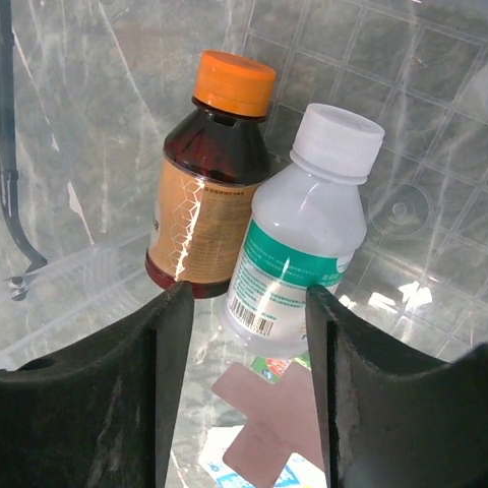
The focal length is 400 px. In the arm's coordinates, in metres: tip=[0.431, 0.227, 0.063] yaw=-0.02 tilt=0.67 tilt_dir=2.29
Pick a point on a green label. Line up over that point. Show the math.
Green label: pixel (299, 268)
Going straight down, the gripper lands at: (262, 281)
Gap right in the image: about 0.015 m
Gap up in the image: about 0.008 m
Image right, in the arm's axes = (cos(yaw), sin(yaw)) = (cos(-0.02), sin(-0.02)) = (1.000, -0.020)
Image up, in the arm's axes = (-sin(yaw), cos(yaw)) = (0.020, 1.000)
Move = gap right * image right + gap up * image up = 0.015 * (1.000, -0.020) + 0.008 * (0.020, 1.000) = (0.015, 0.008) m
Goal = tip + move = (0.431, 0.227) + (0.015, 0.008) = (0.446, 0.235) m
Length of the move = sqrt(0.015^2 + 0.008^2) = 0.017 m
Lined up to begin with (within 0.02 m)? 0.017 < 0.02, so yes
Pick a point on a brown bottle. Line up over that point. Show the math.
Brown bottle: pixel (215, 165)
Going straight down, the gripper lands at: (262, 281)
Gap right in the image: about -0.022 m
Gap up in the image: about 0.042 m
Image right, in the arm's axes = (cos(yaw), sin(yaw)) = (cos(-0.02), sin(-0.02)) = (1.000, -0.020)
Image up, in the arm's axes = (-sin(yaw), cos(yaw)) = (0.020, 1.000)
Move = gap right * image right + gap up * image up = -0.022 * (1.000, -0.020) + 0.042 * (0.020, 1.000) = (-0.021, 0.042) m
Goal = tip + move = (0.431, 0.227) + (-0.021, 0.042) = (0.410, 0.269) m
Length of the move = sqrt((-0.021)^2 + 0.042^2) = 0.047 m
Lined up to begin with (within 0.02 m)? 0.047 >= 0.02, so no
